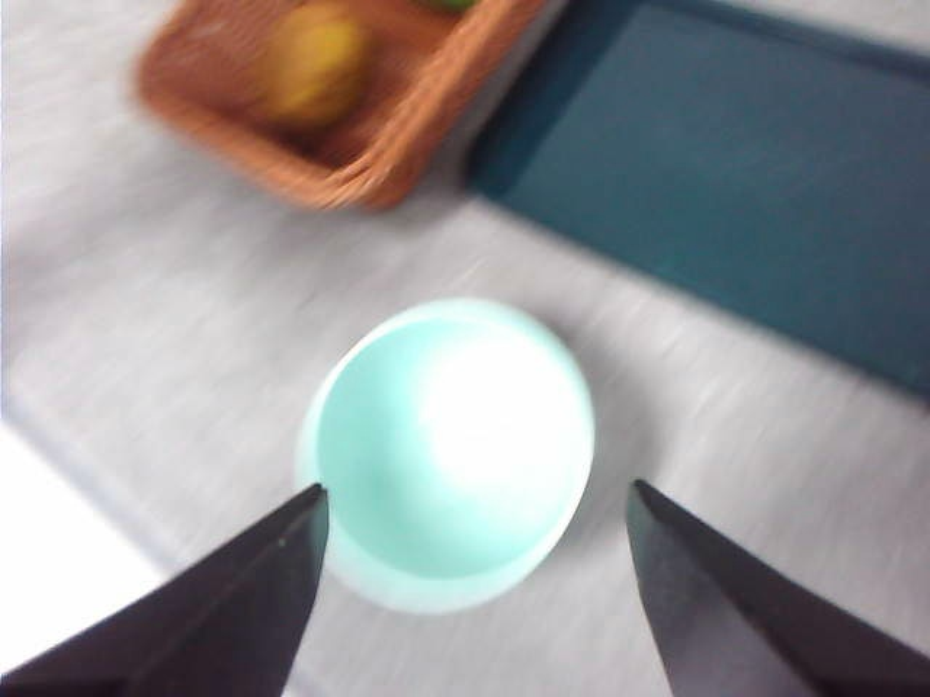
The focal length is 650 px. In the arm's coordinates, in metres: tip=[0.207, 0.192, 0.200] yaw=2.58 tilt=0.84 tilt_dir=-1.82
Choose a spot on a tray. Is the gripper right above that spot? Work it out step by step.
Tray: at (727, 161)
Where the gripper would land: (613, 579)
Gap right in the picture ≈ 0.072 m
Gap up in the picture ≈ 0.191 m
Picture right, in the arm's axes = (cos(yaw), sin(yaw)) = (cos(2.58), sin(2.58)) = (-0.846, 0.533)
Picture up, in the arm's axes = (-sin(yaw), cos(yaw)) = (-0.533, -0.846)
Move = gap right · picture right + gap up · picture up = 0.072 · (-0.846, 0.533) + 0.191 · (-0.533, -0.846) = (-0.163, -0.123) m
Goal = tip + move = (0.207, 0.192) + (-0.163, -0.123) = (0.044, 0.069) m
Length of the move = √((-0.163)² + (-0.123)²) = 0.204 m
Lined up (within 0.02 m)? 0.204 ≥ 0.02, so no
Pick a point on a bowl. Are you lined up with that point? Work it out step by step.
Bowl: at (446, 452)
Where the gripper would land: (613, 579)
Gap right in the picture ≈ -0.074 m
Gap up in the picture ≈ 0.059 m
Picture right, in the arm's axes = (cos(yaw), sin(yaw)) = (cos(2.58), sin(2.58)) = (-0.846, 0.533)
Picture up, in the arm's axes = (-sin(yaw), cos(yaw)) = (-0.533, -0.846)
Move = gap right · picture right + gap up · picture up = -0.074 · (-0.846, 0.533) + 0.059 · (-0.533, -0.846) = (0.031, -0.089) m
Goal = tip + move = (0.207, 0.192) + (0.031, -0.089) = (0.238, 0.103) m
Length of the move = √(0.031² + (-0.089)²) = 0.094 m
Lined up (within 0.02 m)? 0.094 ≥ 0.02, so no
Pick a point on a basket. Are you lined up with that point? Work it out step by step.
Basket: at (381, 157)
Where the gripper would land: (613, 579)
Gap right in the picture ≈ -0.084 m
Gap up in the picture ≈ 0.185 m
Picture right, in the arm's axes = (cos(yaw), sin(yaw)) = (cos(2.58), sin(2.58)) = (-0.846, 0.533)
Picture up, in the arm's axes = (-sin(yaw), cos(yaw)) = (-0.533, -0.846)
Move = gap right · picture right + gap up · picture up = -0.084 · (-0.846, 0.533) + 0.185 · (-0.533, -0.846) = (-0.028, -0.201) m
Goal = tip + move = (0.207, 0.192) + (-0.028, -0.201) = (0.179, -0.009) m
Length of the move = √((-0.028)² + (-0.201)²) = 0.203 m
Lined up (within 0.02 m)? 0.203 ≥ 0.02, so no
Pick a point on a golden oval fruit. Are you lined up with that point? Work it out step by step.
Golden oval fruit: at (308, 66)
Where the gripper would land: (613, 579)
Gap right in the picture ≈ -0.133 m
Gap up in the picture ≈ 0.260 m
Picture right, in the arm's axes = (cos(yaw), sin(yaw)) = (cos(2.58), sin(2.58)) = (-0.846, 0.533)
Picture up, in the arm's axes = (-sin(yaw), cos(yaw)) = (-0.533, -0.846)
Move = gap right · picture right + gap up · picture up = -0.133 · (-0.846, 0.533) + 0.260 · (-0.533, -0.846) = (-0.026, -0.291) m
Goal = tip + move = (0.207, 0.192) + (-0.026, -0.291) = (0.181, -0.099) m
Length of the move = √((-0.026)² + (-0.291)²) = 0.292 m
Lined up (within 0.02 m)? 0.292 ≥ 0.02, so no
